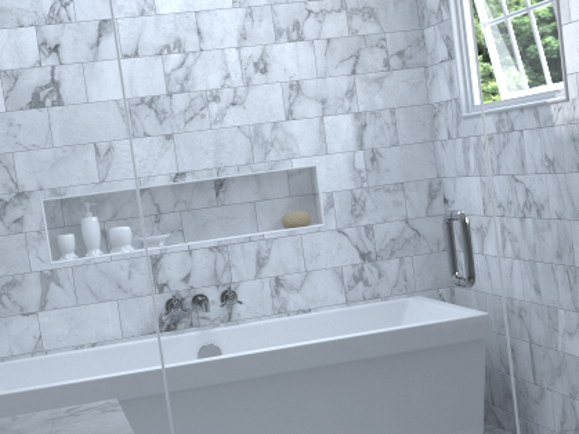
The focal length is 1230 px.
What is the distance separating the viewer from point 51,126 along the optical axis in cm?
703

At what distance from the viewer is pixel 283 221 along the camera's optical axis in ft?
22.7

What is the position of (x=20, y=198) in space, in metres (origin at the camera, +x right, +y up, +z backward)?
(-1.48, 0.10, -6.89)

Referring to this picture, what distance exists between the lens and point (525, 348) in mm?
6313

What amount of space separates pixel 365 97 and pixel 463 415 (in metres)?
2.13

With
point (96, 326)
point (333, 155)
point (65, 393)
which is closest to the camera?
point (65, 393)

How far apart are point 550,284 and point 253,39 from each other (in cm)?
235

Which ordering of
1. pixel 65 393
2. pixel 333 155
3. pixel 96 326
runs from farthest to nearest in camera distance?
pixel 333 155, pixel 96 326, pixel 65 393

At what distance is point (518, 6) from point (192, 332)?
263 centimetres

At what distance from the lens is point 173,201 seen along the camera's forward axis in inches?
274

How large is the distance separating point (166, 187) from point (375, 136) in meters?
1.24

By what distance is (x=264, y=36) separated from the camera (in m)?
7.32

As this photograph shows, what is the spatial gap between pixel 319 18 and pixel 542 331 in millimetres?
2418

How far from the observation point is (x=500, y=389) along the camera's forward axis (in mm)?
6513

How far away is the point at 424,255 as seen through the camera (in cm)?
698

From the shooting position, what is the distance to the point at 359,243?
272 inches

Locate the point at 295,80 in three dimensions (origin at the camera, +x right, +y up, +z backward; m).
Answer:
(0.04, 0.79, -7.23)

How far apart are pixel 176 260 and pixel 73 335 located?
0.68m

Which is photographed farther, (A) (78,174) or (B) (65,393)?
(A) (78,174)

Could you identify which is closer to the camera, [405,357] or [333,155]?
[405,357]

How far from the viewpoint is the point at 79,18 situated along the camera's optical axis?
7299mm

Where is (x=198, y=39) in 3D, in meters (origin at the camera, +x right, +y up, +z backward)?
(-0.53, 1.03, -7.27)

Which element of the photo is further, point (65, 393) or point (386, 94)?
point (386, 94)
